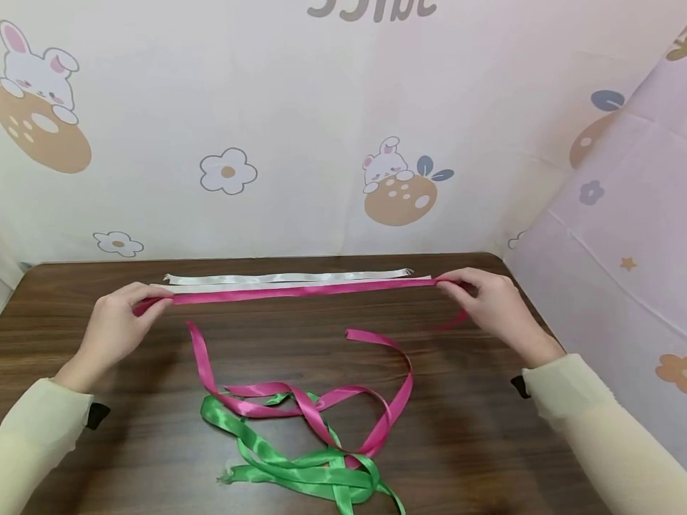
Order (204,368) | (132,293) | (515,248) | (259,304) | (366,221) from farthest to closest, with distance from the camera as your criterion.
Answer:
(515,248), (366,221), (259,304), (204,368), (132,293)

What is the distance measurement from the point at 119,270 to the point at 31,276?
165mm

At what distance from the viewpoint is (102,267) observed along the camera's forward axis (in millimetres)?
605

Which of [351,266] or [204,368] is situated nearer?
[204,368]

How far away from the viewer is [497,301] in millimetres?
446

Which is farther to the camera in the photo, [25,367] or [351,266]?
[351,266]

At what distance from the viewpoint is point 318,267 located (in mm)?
712

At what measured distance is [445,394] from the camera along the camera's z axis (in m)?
0.554

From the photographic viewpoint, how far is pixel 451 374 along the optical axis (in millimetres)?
577

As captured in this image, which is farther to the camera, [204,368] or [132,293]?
[204,368]

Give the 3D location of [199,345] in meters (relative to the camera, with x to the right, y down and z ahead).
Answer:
(-0.242, 0.164, 0.532)

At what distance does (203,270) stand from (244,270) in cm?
8.4

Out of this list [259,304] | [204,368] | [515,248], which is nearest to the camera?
[204,368]

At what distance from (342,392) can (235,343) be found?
0.637 ft

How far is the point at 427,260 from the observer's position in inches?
31.27

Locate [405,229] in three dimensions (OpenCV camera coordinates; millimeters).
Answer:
(124, -64, 710)

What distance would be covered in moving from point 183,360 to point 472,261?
0.640 meters

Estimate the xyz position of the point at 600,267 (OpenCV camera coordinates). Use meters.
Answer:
(0.389, 0.017, 0.576)

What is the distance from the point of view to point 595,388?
1.285 feet

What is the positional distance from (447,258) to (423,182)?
0.875 ft

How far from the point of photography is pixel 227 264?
2.197 feet

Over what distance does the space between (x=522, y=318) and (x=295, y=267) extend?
16.35 inches

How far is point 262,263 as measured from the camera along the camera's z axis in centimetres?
69.1
